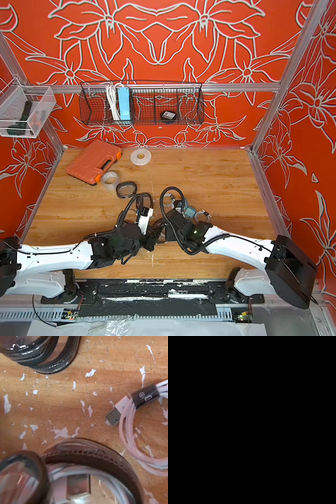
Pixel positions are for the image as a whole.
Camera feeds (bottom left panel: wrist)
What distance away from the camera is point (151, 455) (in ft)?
0.49

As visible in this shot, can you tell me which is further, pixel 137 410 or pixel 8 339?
pixel 8 339

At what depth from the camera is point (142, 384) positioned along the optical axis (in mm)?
160

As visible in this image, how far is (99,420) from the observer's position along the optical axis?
176mm

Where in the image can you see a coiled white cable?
[73, 485]

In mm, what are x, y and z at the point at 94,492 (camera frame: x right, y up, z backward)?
(11, -61, -170)

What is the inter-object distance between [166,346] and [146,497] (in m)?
0.12

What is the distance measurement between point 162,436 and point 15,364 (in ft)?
0.59

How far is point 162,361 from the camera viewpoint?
15.4 centimetres

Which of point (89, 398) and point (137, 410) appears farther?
point (89, 398)

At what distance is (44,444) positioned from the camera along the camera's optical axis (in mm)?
202

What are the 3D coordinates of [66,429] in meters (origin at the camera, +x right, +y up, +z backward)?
(-0.015, -0.008, -0.192)

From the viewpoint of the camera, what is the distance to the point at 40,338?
6.59 inches

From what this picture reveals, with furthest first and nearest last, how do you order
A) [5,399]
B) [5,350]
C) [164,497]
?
[5,399] > [5,350] > [164,497]

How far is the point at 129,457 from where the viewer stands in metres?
0.16

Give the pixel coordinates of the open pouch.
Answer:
(96,453)

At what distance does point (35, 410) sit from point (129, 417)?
4.16 inches

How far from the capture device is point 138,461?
153 millimetres

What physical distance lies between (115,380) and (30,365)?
0.264ft
